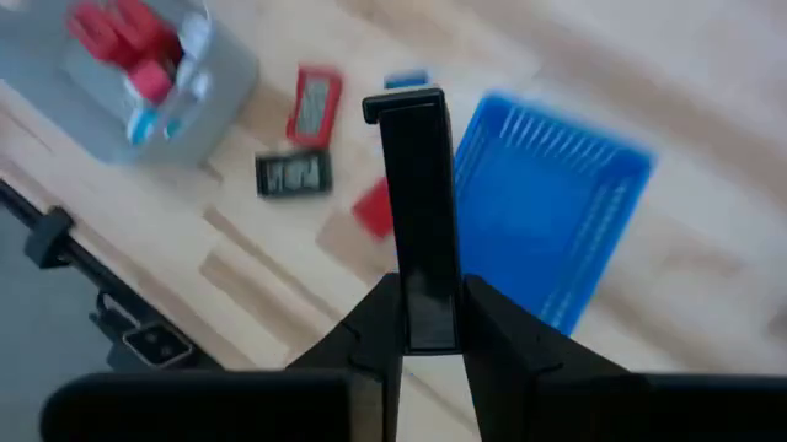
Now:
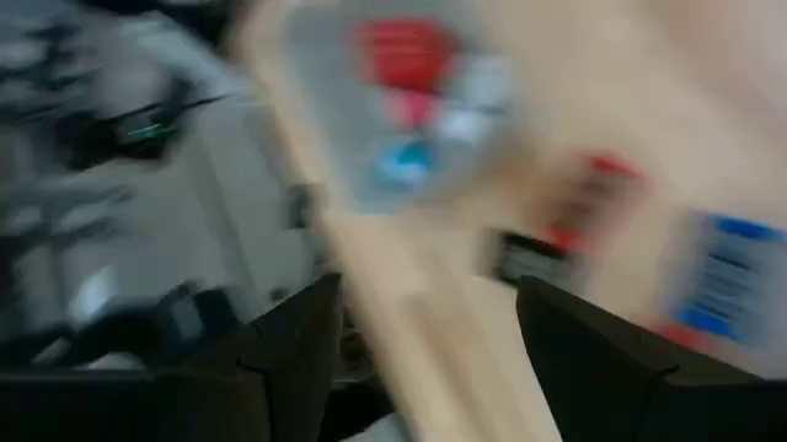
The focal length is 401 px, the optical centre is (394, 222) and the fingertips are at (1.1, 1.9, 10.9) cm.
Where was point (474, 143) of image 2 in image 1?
[201, 91]
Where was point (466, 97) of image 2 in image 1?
[188, 55]
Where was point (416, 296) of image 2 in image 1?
[212, 252]
